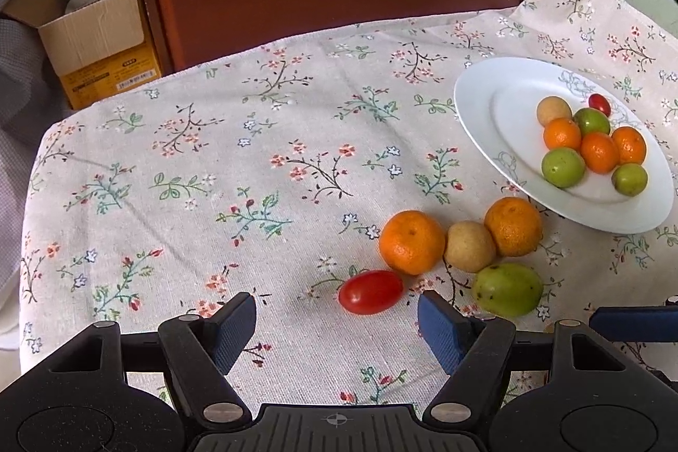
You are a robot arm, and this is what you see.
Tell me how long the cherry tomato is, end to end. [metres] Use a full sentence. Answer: Tip to tip, the cherry tomato measures about 0.032 meters.
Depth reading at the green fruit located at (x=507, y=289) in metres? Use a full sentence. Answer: The z-distance from the camera to the green fruit located at (x=507, y=289) is 0.170 meters.
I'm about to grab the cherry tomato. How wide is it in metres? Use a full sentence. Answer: A gripper closing on the cherry tomato needs an opening of about 0.020 meters.
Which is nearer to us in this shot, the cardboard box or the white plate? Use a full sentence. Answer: Of the cardboard box and the white plate, the camera is closer to the white plate.
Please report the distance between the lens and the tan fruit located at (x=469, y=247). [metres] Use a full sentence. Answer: By my estimate, the tan fruit located at (x=469, y=247) is 0.186 meters from the camera.
